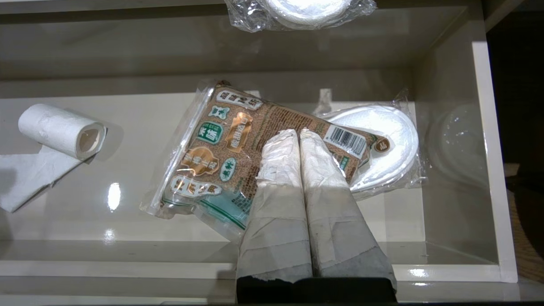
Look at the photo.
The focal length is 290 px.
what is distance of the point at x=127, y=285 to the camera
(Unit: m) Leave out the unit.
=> 0.272
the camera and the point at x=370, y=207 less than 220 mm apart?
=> no
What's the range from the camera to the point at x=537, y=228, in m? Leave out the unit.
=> 0.787
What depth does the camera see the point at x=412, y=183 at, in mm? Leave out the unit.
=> 440
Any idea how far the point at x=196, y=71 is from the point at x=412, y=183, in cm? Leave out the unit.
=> 37.7
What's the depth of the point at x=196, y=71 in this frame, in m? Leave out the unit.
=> 0.474
